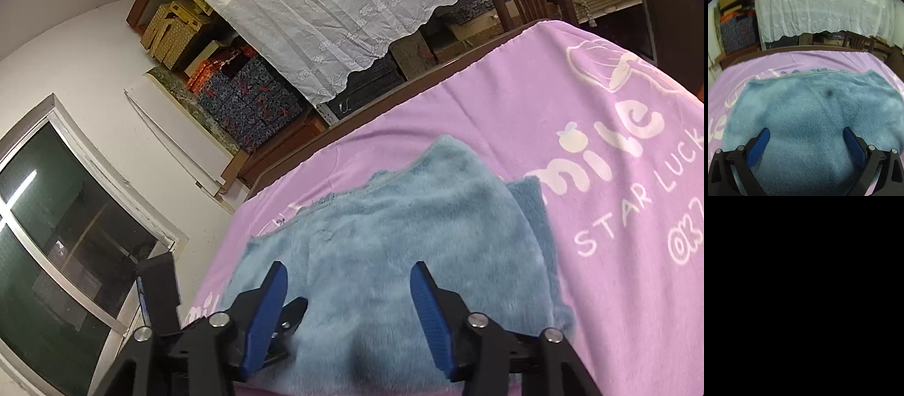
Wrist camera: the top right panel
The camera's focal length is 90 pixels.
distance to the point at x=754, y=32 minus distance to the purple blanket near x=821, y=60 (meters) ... 0.47
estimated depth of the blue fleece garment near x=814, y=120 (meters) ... 0.11
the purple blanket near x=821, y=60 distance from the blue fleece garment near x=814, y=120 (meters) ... 0.27
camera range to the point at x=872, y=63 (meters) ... 0.35
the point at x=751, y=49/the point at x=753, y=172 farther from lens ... point at x=751, y=49
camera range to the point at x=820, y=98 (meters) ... 0.13
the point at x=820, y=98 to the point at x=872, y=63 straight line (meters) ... 0.42
